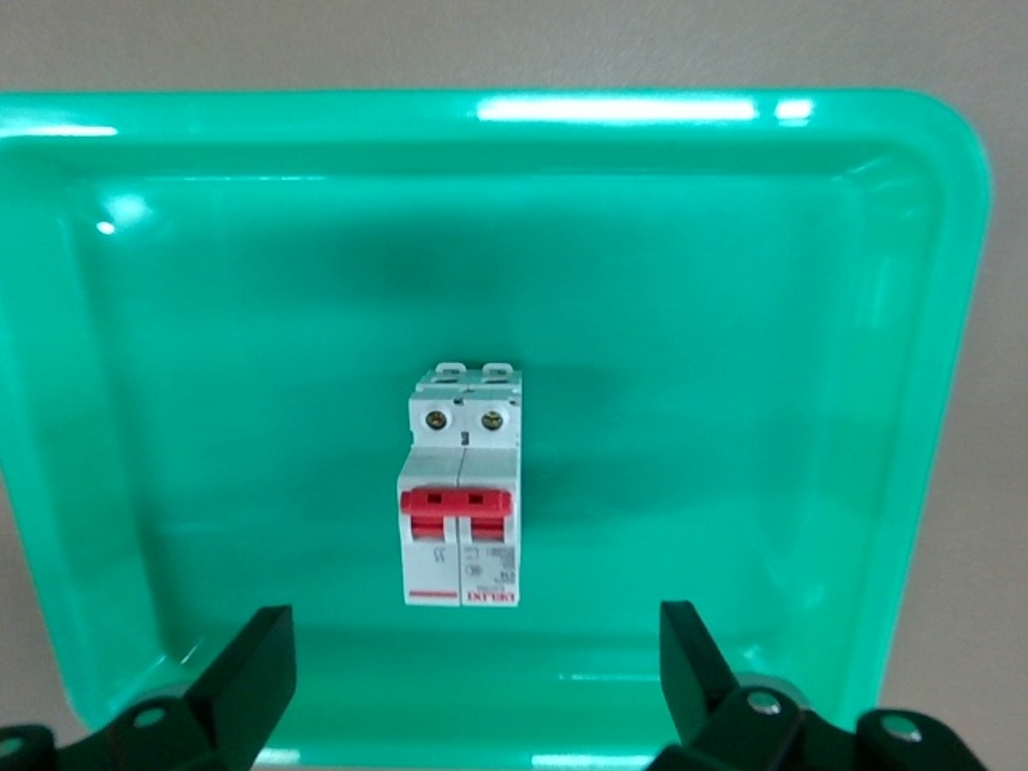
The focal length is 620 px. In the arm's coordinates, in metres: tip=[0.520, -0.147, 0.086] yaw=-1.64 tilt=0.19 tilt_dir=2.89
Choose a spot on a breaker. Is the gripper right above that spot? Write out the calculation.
Breaker: at (458, 489)
Where the gripper would land: (484, 560)
Error right in the picture ≈ -0.007 m
Error up in the picture ≈ 0.024 m
Picture right, in the arm's axes = (cos(yaw), sin(yaw)) = (cos(-1.64), sin(-1.64)) = (-0.069, -0.998)
Picture up, in the arm's axes = (-sin(yaw), cos(yaw)) = (0.998, -0.069)
Move = error right × picture right + error up × picture up = -0.007 × (-0.069, -0.998) + 0.024 × (0.998, -0.069) = (0.024, 0.005) m
New position = tip + move = (0.520, -0.147) + (0.024, 0.005) = (0.544, -0.142) m
Length of the move = √(0.024² + 0.005²) = 0.025 m
Lined up (within 0.02 m)? 0.025 ≥ 0.02, so no
